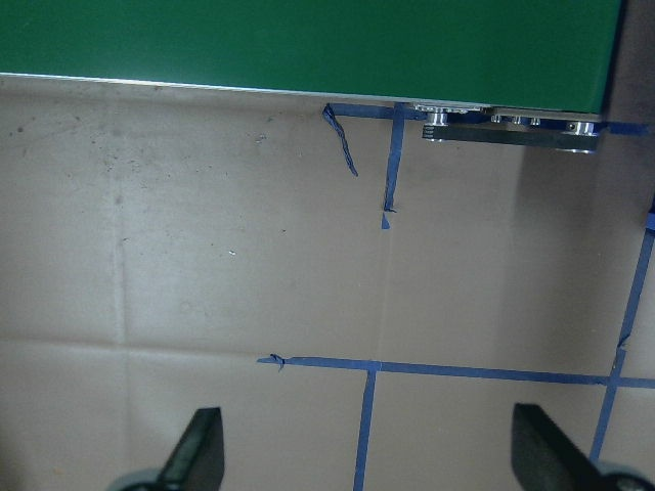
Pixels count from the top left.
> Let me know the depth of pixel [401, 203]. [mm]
Pixel [401, 203] sits about 426 mm away.
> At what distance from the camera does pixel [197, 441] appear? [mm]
124 mm, roughly.
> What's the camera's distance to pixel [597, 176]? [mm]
Looks like 417 mm.
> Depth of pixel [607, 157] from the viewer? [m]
Estimated at 0.413 m.
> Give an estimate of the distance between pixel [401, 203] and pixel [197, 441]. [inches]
13.0 in
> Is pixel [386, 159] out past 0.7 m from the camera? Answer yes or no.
no
